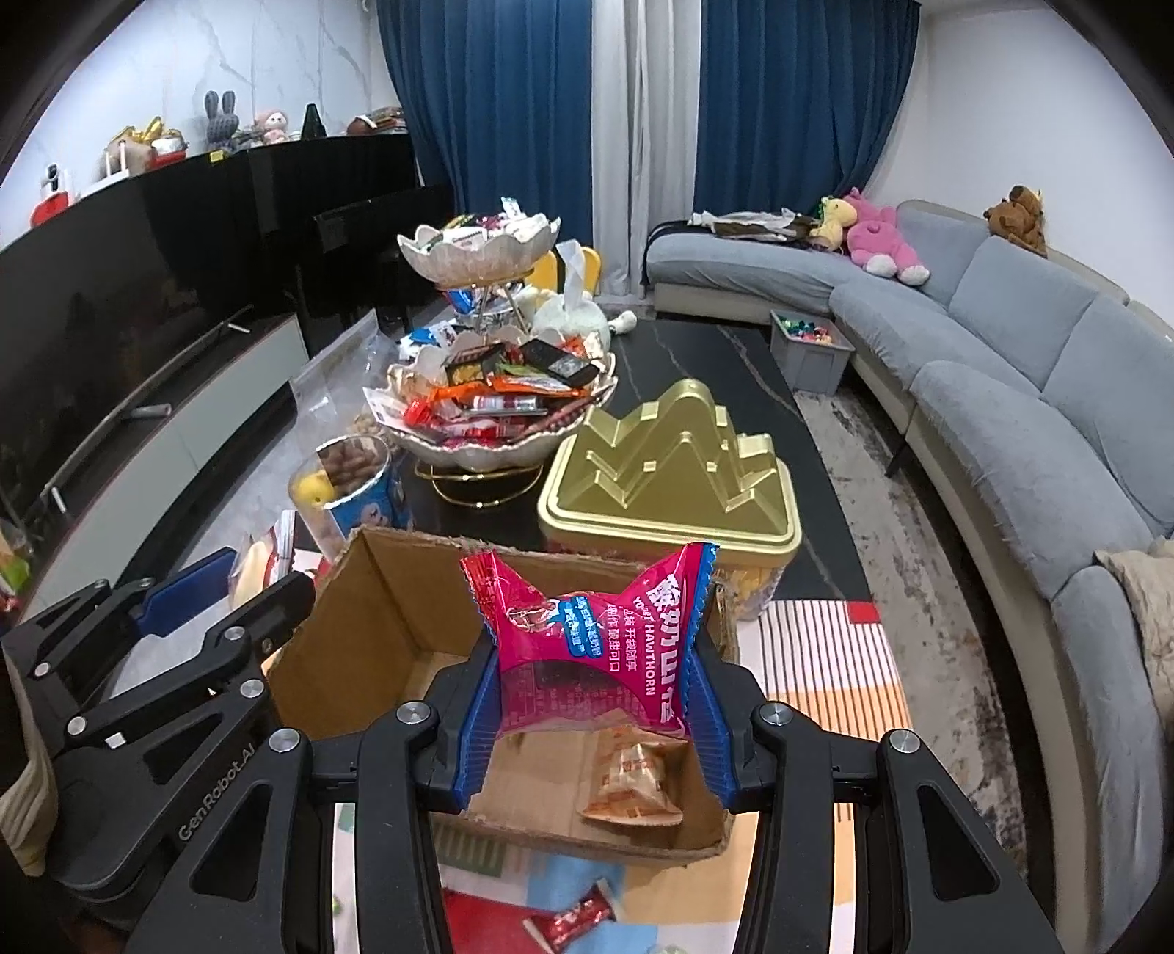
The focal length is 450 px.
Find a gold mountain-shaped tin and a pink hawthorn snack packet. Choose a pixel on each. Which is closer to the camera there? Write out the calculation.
Gold mountain-shaped tin: at (642, 485), depth ~ 32.6 cm
Pink hawthorn snack packet: at (580, 660), depth ~ 9.6 cm
Comparison: 9.6 < 32.6
Closer to the camera: pink hawthorn snack packet
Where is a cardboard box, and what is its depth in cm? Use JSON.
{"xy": [393, 617], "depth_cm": 31.4}
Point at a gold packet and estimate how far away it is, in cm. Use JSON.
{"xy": [629, 773], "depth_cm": 24.8}
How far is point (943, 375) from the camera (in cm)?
82.9
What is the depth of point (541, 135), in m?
1.766
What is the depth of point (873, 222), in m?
1.572
